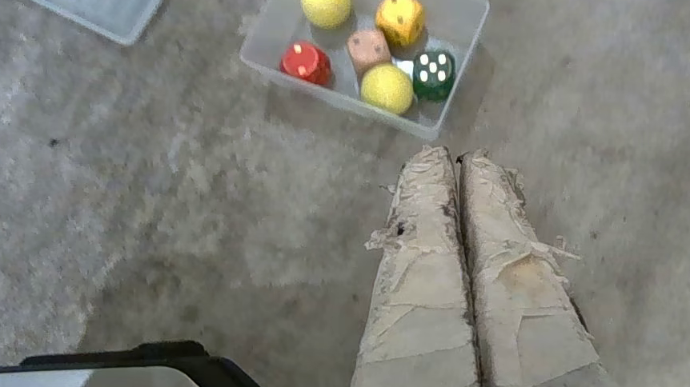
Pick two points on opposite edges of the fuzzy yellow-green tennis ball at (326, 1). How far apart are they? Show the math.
Actual span ≈ 6.6 cm
Endpoints: (301, 1), (351, 1)
Apparent span = 351 - 301 = 50 px
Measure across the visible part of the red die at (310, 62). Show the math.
Actual span ≈ 6.2 cm
Endpoints: (284, 52), (330, 70)
Apparent span = √((330 - 284)² + (70 - 52)²) = 49 px
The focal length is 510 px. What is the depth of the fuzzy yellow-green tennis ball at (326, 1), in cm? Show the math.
Distance from the camera = focal length × actual span / apparent span = 510 × 6.6 / 50 = 67.3 cm
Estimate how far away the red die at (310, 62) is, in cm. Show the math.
Distance from the camera = focal length × actual span / apparent span = 510 × 6.2 / 49 = 64.5 cm
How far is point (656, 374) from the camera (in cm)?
58.7
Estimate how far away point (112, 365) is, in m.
0.40
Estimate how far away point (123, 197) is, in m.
0.70
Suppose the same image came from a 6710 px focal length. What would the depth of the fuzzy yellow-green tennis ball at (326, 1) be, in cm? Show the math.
Distance from the camera = focal length × actual span / apparent span = 6710 × 6.6 / 50 = 885.7 cm
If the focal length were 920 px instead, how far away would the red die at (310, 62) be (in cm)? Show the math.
Distance from the camera = focal length × actual span / apparent span = 920 × 6.2 / 49 = 116.4 cm
